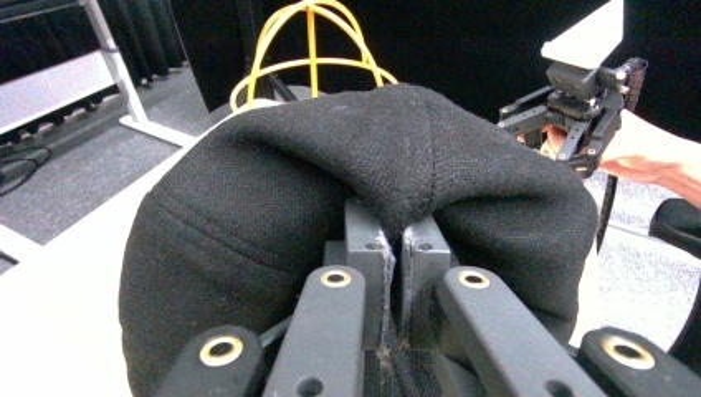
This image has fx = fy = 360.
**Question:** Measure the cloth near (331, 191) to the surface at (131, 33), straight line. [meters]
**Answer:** 2.46 meters.

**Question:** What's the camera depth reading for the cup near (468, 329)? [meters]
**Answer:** I can't tell, because I don't see any cup.

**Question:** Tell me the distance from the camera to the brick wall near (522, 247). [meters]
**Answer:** I can't answer that: there isn't a brick wall in the photo.

